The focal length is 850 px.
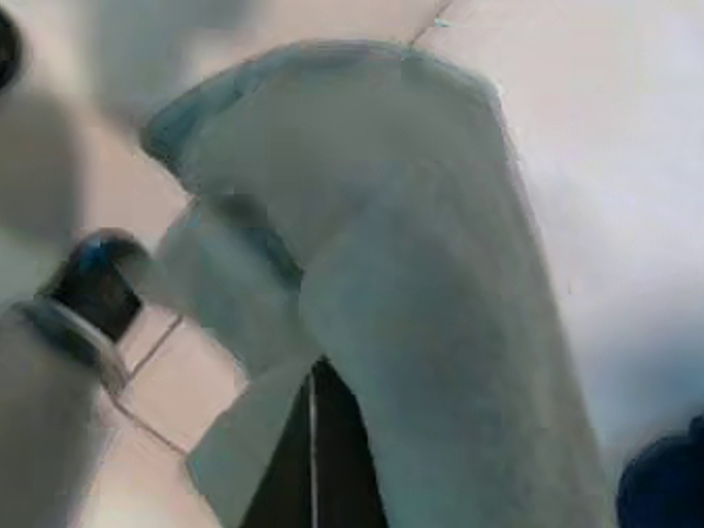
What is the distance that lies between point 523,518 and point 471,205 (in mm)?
39

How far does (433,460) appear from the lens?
0.276 feet

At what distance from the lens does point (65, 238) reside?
23.94 inches

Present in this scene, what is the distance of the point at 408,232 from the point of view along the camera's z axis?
0.097m

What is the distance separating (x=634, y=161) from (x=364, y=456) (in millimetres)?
681

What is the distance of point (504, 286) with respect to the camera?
9.8 cm

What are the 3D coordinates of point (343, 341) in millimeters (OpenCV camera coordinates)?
(-1, 8, 93)

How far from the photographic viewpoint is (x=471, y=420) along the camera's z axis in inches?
3.41

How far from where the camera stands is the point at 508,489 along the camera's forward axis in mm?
84

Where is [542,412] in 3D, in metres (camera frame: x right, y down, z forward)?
(0.020, 0.016, 0.092)

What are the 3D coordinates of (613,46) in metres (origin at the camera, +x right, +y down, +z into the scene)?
(0.209, -0.175, 0.692)

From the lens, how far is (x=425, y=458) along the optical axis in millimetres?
84

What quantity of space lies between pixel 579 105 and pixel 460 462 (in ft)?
2.143

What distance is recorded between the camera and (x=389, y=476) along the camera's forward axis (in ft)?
0.275

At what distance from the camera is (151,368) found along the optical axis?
2.092 feet
